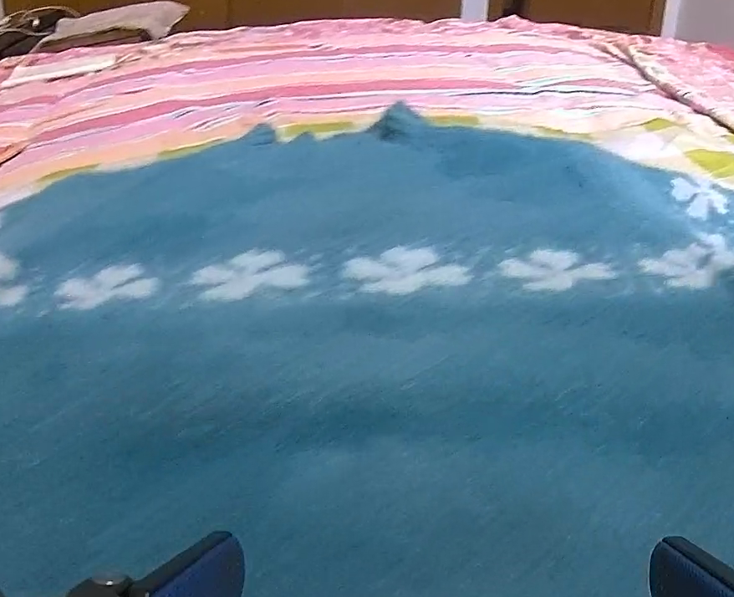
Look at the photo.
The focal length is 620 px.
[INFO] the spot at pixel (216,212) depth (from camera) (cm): 34.5
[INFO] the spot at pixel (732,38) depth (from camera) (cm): 226.9
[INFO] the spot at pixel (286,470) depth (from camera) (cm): 19.3
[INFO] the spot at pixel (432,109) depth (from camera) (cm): 58.5
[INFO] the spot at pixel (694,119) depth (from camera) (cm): 61.1
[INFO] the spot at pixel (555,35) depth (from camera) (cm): 105.8
